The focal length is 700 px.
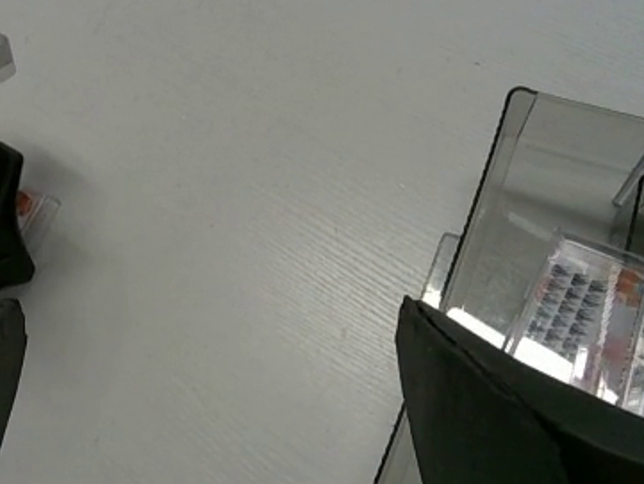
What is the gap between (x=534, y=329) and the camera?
14.12 inches

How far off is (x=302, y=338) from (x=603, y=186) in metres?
0.21

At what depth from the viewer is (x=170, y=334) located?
0.45 meters

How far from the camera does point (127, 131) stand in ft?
1.67

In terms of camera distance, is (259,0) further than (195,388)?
Yes

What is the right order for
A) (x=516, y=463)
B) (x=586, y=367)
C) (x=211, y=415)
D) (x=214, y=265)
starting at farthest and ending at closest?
(x=214, y=265), (x=211, y=415), (x=586, y=367), (x=516, y=463)

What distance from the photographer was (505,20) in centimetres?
49.8

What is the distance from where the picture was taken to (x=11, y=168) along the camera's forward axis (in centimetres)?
39.1

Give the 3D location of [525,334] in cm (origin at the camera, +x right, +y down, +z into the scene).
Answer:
(9.8, 4.5, 35.5)

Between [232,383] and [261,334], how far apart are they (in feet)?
0.12

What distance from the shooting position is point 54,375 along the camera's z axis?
45.4cm

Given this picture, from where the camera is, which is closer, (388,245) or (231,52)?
(388,245)

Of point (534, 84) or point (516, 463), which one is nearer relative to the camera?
point (516, 463)

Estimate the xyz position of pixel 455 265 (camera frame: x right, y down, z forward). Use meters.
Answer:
(0.080, 0.014, 0.436)

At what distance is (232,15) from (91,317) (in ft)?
0.82

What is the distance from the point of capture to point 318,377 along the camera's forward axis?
17.06 inches

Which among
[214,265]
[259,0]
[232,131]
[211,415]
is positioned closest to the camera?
[211,415]

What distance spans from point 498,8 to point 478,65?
47 mm

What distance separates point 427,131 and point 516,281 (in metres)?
0.12

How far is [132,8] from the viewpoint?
54.6 cm

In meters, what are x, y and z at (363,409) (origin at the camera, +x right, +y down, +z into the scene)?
(0.023, 0.100, 0.424)

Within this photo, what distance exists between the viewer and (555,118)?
1.519 ft

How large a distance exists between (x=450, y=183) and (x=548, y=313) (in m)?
0.13
